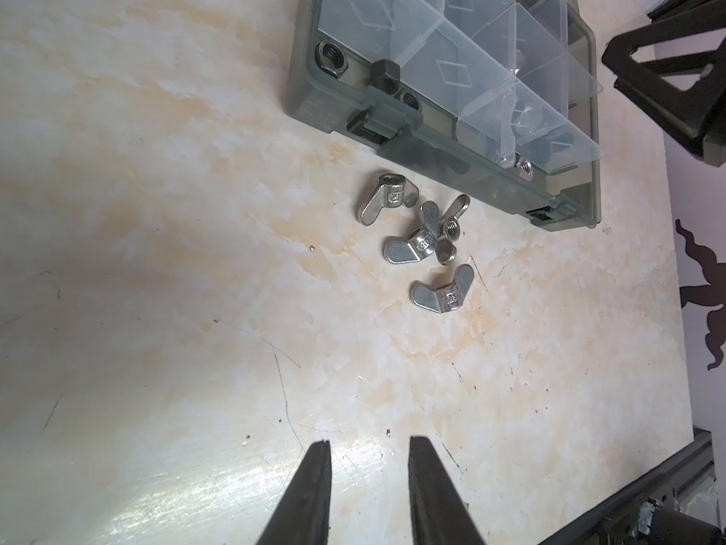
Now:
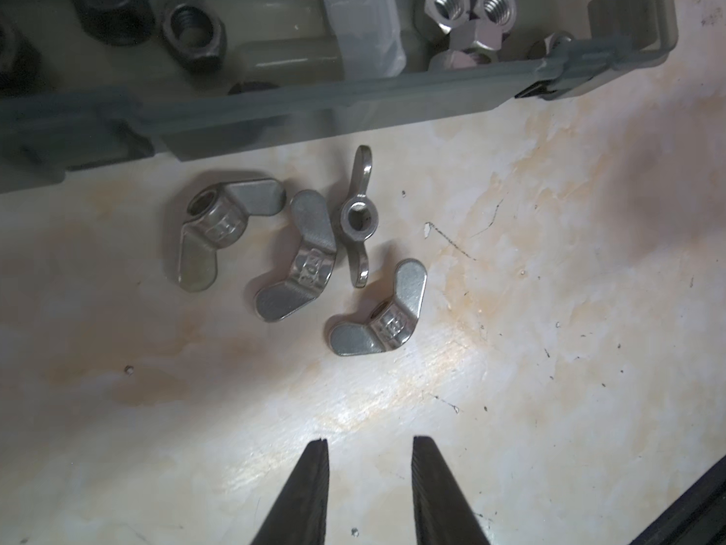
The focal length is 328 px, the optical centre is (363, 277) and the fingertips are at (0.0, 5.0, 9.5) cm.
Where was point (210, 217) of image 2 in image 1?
[397, 187]
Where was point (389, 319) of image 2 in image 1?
[448, 292]
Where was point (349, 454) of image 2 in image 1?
[400, 373]
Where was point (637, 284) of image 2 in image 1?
[560, 355]
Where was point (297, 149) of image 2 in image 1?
[425, 181]
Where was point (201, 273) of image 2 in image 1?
[371, 215]
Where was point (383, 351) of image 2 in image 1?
[439, 312]
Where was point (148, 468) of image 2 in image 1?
[298, 314]
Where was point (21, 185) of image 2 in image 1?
[314, 124]
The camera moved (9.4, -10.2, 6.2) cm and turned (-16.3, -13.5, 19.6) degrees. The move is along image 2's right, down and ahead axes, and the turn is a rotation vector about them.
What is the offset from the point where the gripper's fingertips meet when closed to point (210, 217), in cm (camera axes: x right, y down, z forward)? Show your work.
In image 1: (397, 187)
Lens distortion: small
Corrected for the turn = (397, 187) rotated by (16.3, 13.5, -19.6) degrees = (431, 47)
Parallax in x = 431 - 210 = 221 px
Pixels from centre = 431 - 363 = 68 px
Depth = (focal length * move right - pixels from centre * move ahead) / parallax = (328 * 9.4 - 68 * 6.2) / 221 = (3083.2 - 421.6) / 221 = 2661.6 / 221 = 12.0 cm
Right of the camera = (x - centre x) * depth / focal length = (210 - 363) * 12.0 / 328 = -5.6 cm
Down from the camera = (y - centre y) * depth / focal length = (217 - 277) * 12.0 / 328 = -2.2 cm
From the fingertips = (right, down, depth) - fingertips = (-5.6, -2.2, 12.0) - (0.0, 5.0, 9.5) = (-5.6, -7.2, 2.5) cm
Between the fingers? no
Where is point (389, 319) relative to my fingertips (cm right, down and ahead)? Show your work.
In image 1: (448, 292)
Lens distortion: small
Corrected for the turn = (448, 292) rotated by (16.3, 13.5, -19.6) degrees = (525, 147)
Parallax in y = 147 - 319 = -172 px
Pixels from centre = 147 - 277 = -130 px
Depth = (focal length * move down - pixels from centre * move ahead) / parallax = (328 * (-10.2) - (-130) * 6.2) / (-172) = (-3345.6 - (-806)) / (-172) = -2539.6 / (-172) = 14.8 cm
Right of the camera = (x - centre x) * depth / focal length = (389 - 363) * 14.8 / 328 = 1.2 cm
Down from the camera = (y - centre y) * depth / focal length = (319 - 277) * 14.8 / 328 = 1.9 cm
From the fingertips = (right, down, depth) - fingertips = (1.2, 1.9, 14.8) - (0.0, 5.0, 9.5) = (1.2, -3.1, 5.3) cm
Between the fingers? no
